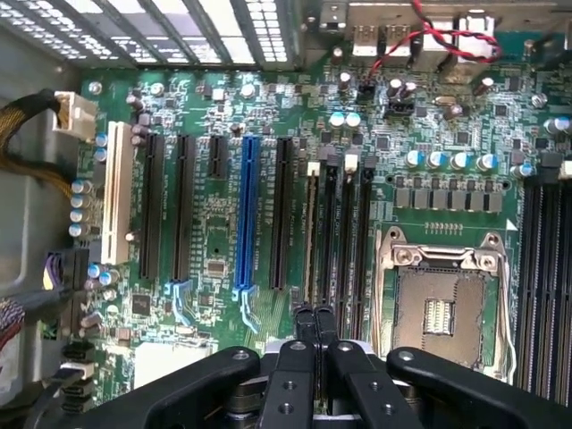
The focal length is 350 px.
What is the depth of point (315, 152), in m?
0.21
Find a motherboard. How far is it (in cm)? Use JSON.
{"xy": [241, 197], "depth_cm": 20.8}
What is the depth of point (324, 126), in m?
0.21
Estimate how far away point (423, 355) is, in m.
0.10
